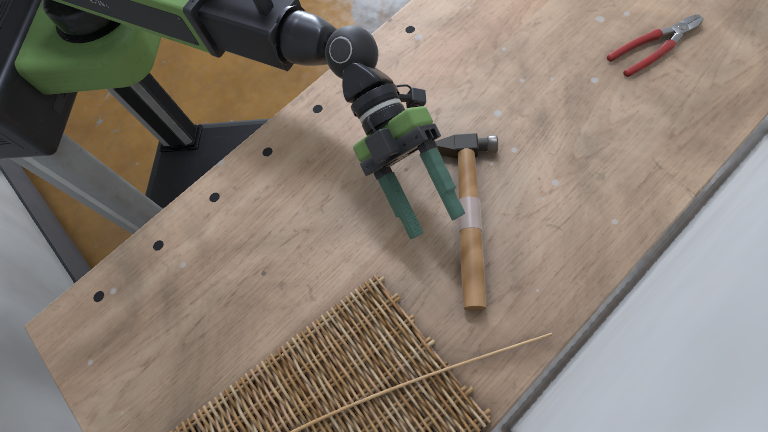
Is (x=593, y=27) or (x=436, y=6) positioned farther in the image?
(x=436, y=6)

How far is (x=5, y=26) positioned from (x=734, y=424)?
50.52 inches

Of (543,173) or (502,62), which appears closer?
(543,173)

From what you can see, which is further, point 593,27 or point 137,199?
point 137,199

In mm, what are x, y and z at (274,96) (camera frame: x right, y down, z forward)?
(-470, -512, 2058)

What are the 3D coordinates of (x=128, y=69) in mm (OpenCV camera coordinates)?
(-503, -289, 946)

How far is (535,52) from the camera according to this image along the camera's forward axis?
2.791ft

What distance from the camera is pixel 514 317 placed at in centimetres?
66.5

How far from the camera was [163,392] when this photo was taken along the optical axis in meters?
0.695

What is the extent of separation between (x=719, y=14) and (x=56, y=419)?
1500 millimetres

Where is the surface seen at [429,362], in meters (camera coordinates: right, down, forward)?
(0.062, 0.198, 0.649)

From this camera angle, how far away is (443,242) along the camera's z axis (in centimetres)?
72.7

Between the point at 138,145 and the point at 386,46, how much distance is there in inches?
61.45

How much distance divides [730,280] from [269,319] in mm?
626

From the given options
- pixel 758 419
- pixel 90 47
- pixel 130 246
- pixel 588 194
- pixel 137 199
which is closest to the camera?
pixel 758 419

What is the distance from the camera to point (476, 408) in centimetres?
61.5

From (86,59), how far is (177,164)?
749 millimetres

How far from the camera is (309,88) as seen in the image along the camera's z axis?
89.4 cm

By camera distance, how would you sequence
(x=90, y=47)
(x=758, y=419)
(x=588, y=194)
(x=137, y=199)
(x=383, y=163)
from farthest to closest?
(x=137, y=199), (x=90, y=47), (x=588, y=194), (x=383, y=163), (x=758, y=419)

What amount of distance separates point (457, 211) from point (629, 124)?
354 millimetres

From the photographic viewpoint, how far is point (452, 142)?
76.6 cm

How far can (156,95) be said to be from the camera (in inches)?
57.04

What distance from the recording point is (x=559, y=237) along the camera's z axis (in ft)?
2.307
